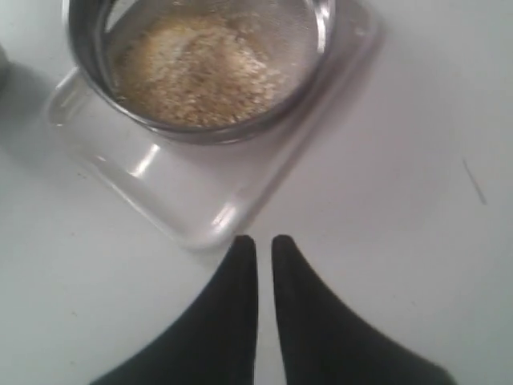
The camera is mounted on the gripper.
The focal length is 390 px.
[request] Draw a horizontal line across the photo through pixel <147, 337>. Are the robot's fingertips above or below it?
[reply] Above
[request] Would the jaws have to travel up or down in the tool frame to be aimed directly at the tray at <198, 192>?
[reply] Down
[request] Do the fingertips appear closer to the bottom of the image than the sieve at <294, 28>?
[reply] Yes
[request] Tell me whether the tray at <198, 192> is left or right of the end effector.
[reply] Left
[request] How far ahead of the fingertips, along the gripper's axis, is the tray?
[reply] 0.183 metres
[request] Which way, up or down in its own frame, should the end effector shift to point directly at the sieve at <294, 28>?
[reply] Up
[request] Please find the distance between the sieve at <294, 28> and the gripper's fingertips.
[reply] 0.286 metres
